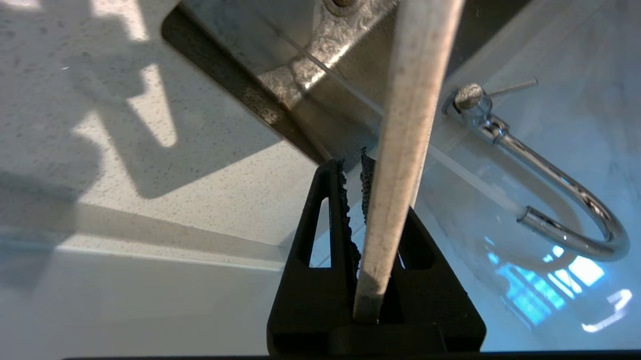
From where the camera is, is the spot at pixel column 604, row 210 the more distant one compared to the spot at pixel column 22, row 76? Yes or no?
yes
Please tell me the depth of the spot at pixel column 212, row 119 as seen from the camera. Give it in millimetres.
327 millimeters
Distance of the spot at pixel column 593, row 54 from the lens, in millimetres?
647 millimeters
camera to the spot at pixel column 534, row 38 distance pls
Give it in millimetres.
681 millimeters
Guess how far the spot at pixel column 222, row 310 is from the lens. Give it in millimetres.
360 millimeters
In the actual world, the spot at pixel column 170, row 118 is how far from the spot at pixel column 212, row 119, in millimetres?
41 millimeters
depth from camera for the spot at pixel column 170, row 118
Give it in millimetres.
298 millimeters
